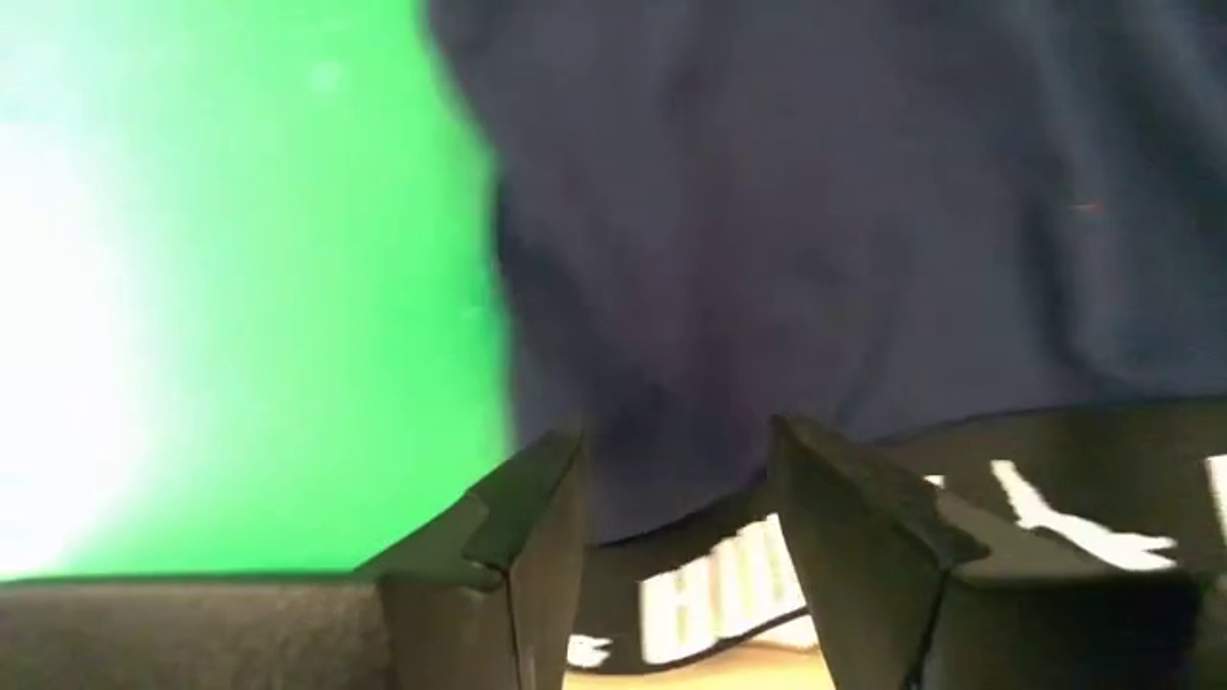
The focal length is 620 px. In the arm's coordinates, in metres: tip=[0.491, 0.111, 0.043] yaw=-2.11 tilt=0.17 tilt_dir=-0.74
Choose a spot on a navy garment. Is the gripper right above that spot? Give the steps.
Navy garment: pixel (863, 204)
Going straight down, the gripper lands at: (655, 399)
Offset right in the picture ≈ 0.047 m
Offset up in the picture ≈ 0.043 m
Picture right, in the arm's axes = (cos(yaw), sin(yaw)) = (cos(-2.11), sin(-2.11)) = (-0.513, -0.858)
Picture up, in the arm's axes = (-sin(yaw), cos(yaw)) = (0.858, -0.513)
Move = offset right × picture right + offset up × picture up = 0.047 × (-0.513, -0.858) + 0.043 × (0.858, -0.513) = (0.013, -0.062) m
Target = tip + move = (0.491, 0.111) + (0.013, -0.062) = (0.504, 0.049) m
Distance to move = √(0.013² + (-0.062)²) = 0.063 m
Lined up (within 0.02 m)? 0.063 ≥ 0.02, so no
